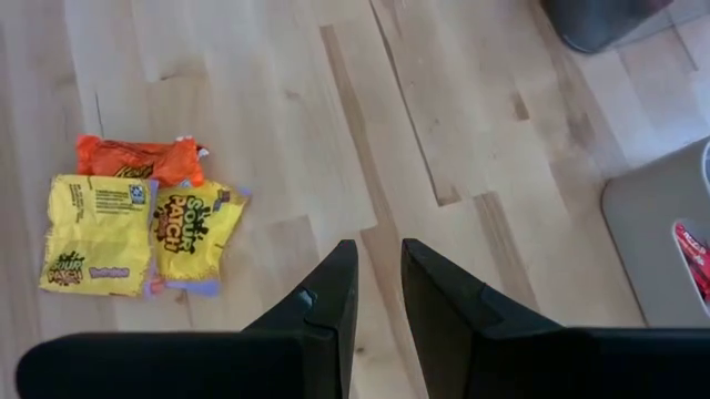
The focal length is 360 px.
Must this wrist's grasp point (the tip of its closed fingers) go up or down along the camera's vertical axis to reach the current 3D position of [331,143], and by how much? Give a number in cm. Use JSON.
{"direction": "up", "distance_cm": 5.6}

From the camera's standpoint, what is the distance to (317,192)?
24.7 cm

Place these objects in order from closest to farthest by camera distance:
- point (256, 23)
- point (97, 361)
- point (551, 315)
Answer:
point (97, 361)
point (551, 315)
point (256, 23)

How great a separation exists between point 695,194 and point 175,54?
328 mm

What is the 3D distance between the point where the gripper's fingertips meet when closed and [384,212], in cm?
13.8

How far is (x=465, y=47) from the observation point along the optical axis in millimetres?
273

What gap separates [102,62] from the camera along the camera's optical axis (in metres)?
0.26

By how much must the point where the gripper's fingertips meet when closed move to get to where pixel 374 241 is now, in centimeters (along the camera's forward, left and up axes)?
(13.4, -0.4, -1.1)

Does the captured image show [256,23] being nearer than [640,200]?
No

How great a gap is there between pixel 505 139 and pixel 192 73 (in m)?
0.23

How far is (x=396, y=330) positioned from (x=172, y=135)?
0.658ft

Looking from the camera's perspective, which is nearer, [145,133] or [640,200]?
[640,200]

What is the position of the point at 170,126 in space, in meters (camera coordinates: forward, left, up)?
(0.250, 0.127, 0.049)

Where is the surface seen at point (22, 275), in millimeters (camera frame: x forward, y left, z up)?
(227, 209, -50)

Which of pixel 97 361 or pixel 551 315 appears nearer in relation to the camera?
pixel 97 361

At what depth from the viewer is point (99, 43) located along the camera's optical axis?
10.21 inches

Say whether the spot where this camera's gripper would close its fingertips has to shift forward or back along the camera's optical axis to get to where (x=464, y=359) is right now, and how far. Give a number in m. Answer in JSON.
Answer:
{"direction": "back", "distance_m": 0.044}

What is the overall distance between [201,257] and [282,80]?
13.5cm

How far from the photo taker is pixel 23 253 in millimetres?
230

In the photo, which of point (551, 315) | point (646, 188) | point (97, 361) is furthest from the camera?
point (551, 315)

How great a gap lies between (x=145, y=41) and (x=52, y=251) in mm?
156

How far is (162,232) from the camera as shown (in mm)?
230

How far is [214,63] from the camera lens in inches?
10.26

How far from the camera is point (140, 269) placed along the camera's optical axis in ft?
0.71

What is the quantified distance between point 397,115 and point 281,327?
0.22 metres

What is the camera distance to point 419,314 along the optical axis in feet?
0.29

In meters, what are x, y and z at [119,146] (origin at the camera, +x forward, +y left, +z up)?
(0.229, 0.149, 0.032)
